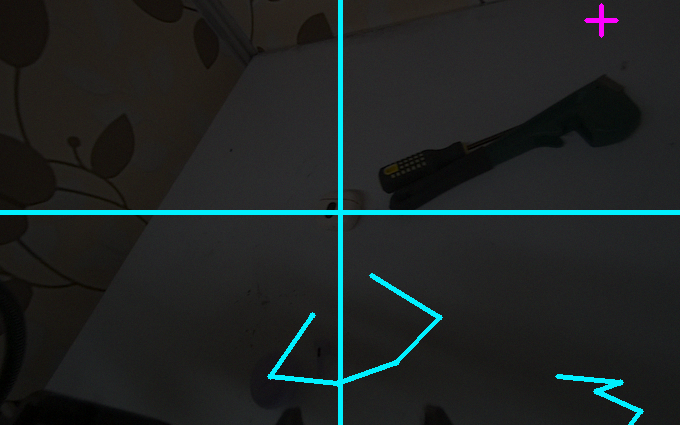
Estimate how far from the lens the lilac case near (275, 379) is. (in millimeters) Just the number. 306
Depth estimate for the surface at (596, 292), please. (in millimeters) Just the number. 230
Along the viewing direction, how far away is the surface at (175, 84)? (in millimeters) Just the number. 702
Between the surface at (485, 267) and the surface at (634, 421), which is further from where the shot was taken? surface at (485, 267)
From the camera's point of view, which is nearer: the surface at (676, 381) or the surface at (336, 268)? surface at (676, 381)
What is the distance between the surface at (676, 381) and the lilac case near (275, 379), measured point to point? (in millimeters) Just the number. 294
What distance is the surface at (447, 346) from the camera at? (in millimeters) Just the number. 262
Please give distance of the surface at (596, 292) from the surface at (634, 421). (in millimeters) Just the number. 79
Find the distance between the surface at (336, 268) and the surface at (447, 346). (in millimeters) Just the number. 139
